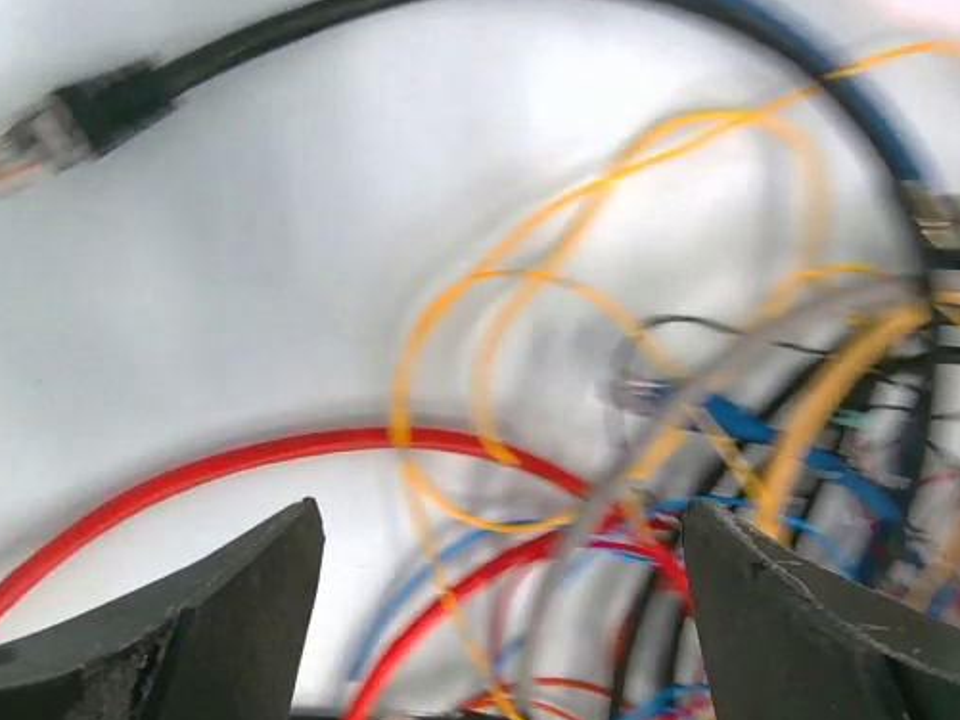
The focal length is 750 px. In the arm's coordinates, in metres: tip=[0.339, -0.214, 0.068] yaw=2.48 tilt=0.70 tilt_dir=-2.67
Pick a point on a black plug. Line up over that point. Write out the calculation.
Black plug: pixel (83, 121)
Spot straight below the gripper: (433, 451)
Gap right in the picture ≈ -0.072 m
Gap up in the picture ≈ 0.077 m
Picture right, in the arm's axes = (cos(yaw), sin(yaw)) = (cos(2.48), sin(2.48)) = (-0.789, 0.614)
Picture up, in the arm's axes = (-sin(yaw), cos(yaw)) = (-0.614, -0.789)
Move = gap right * picture right + gap up * picture up = -0.072 * (-0.789, 0.614) + 0.077 * (-0.614, -0.789) = (0.010, -0.105) m
Goal = tip + move = (0.339, -0.214) + (0.010, -0.105) = (0.349, -0.319) m
Length of the move = sqrt(0.010^2 + (-0.105)^2) = 0.105 m
Already lined up (within 0.02 m)? 0.105 >= 0.02, so no
